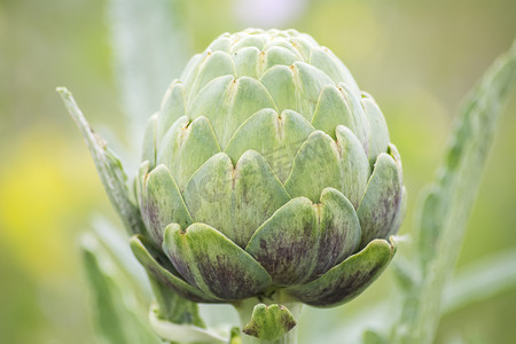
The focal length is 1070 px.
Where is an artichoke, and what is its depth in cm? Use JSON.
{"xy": [268, 177], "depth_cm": 33.8}
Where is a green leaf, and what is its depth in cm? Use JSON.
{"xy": [106, 167], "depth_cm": 36.8}
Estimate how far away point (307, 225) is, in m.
0.340
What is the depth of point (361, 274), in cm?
35.2
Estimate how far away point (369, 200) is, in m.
0.350
